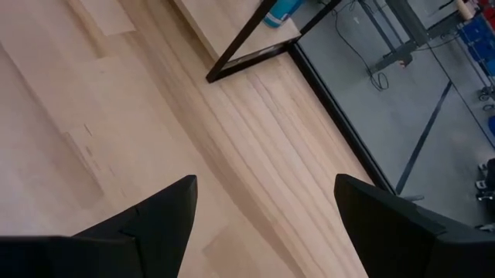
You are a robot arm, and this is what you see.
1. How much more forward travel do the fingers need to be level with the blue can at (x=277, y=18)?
32.8 cm
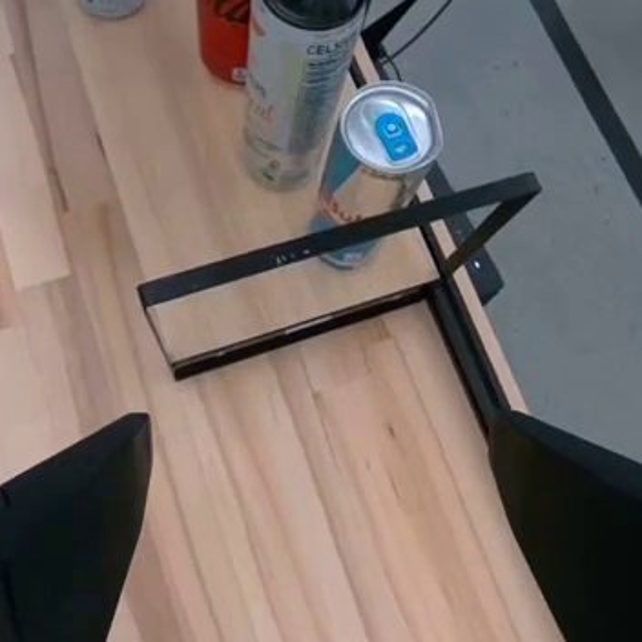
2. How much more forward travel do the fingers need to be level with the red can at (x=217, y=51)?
36.1 cm
